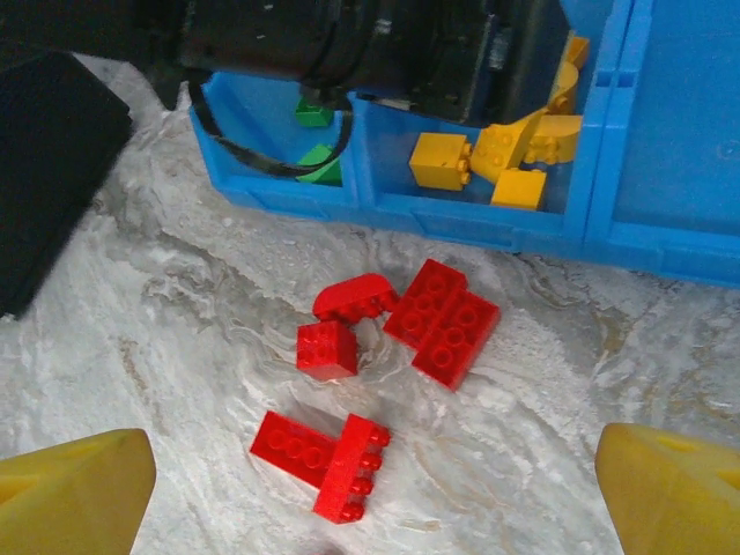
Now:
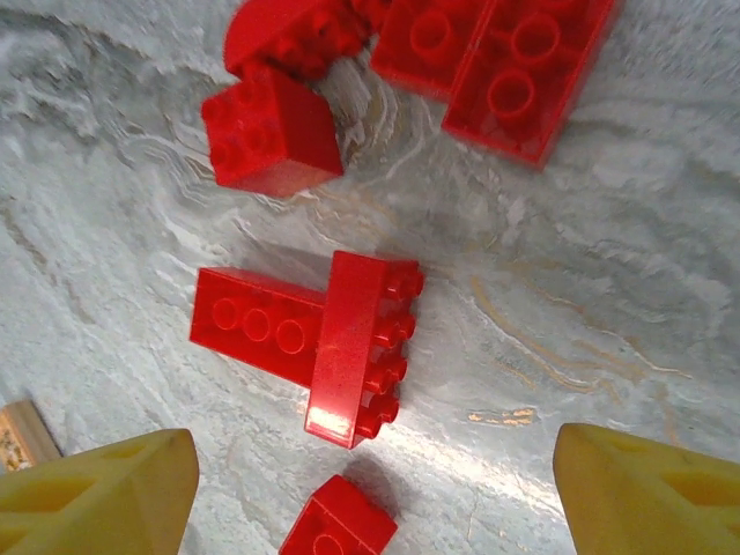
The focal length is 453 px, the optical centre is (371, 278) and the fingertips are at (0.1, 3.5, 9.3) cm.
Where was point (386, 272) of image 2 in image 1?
[373, 429]
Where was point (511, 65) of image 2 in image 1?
[444, 344]
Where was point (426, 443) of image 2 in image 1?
[376, 539]
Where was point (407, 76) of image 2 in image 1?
[398, 338]
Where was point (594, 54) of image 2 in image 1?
[482, 346]
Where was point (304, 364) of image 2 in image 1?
[316, 475]
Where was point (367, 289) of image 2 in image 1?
[361, 436]
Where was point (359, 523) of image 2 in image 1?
out of view
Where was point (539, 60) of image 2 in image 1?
[455, 346]
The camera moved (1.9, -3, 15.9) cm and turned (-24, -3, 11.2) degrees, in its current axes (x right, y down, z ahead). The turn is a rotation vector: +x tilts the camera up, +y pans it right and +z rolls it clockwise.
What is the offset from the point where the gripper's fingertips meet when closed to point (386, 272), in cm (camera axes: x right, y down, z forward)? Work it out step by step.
Same point in image 1: (373, 429)
Lens distortion: small
Corrected for the turn = (373, 429) rotated by (24, 3, -11.2) degrees = (406, 230)
Parallax in y = 230 - 272 = -42 px
Pixels from centre = 230 - 278 = -48 px
Depth = (focal length × move down - pixels from centre × move ahead) / parallax = (453 × (-3) - (-48) × 15.9) / (-42) = (-1359 - (-763.2)) / (-42) = -595.8 / (-42) = 14.2 cm
Right of the camera = (x - centre x) × depth / focal length = (386 - 371) × 14.2 / 453 = 0.5 cm
Down from the camera = (y - centre y) × depth / focal length = (272 - 278) × 14.2 / 453 = -0.2 cm
From the fingertips = (right, down, depth) - fingertips = (0.5, -0.2, 14.2) - (0.1, 3.5, 9.3) = (0.4, -3.7, 4.9) cm
Between the fingers? no
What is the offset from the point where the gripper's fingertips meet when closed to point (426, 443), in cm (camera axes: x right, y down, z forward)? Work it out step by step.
Same point in image 1: (376, 539)
Lens distortion: small
Corrected for the turn = (376, 539) rotated by (24, 3, -11.2) degrees = (425, 320)
Parallax in y = 320 - 443 = -123 px
Pixels from centre = 320 - 278 = 42 px
Depth = (focal length × move down - pixels from centre × move ahead) / parallax = (453 × (-3) - 42 × 15.9) / (-123) = (-1359 - 667.8) / (-123) = -2026.8 / (-123) = 16.5 cm
Right of the camera = (x - centre x) × depth / focal length = (426 - 371) × 16.5 / 453 = 2.0 cm
Down from the camera = (y - centre y) × depth / focal length = (443 - 278) × 16.5 / 453 = 6.0 cm
From the fingertips = (right, down, depth) - fingertips = (2.0, 6.0, 16.5) - (0.1, 3.5, 9.3) = (1.9, 2.5, 7.2) cm
Between the fingers? no
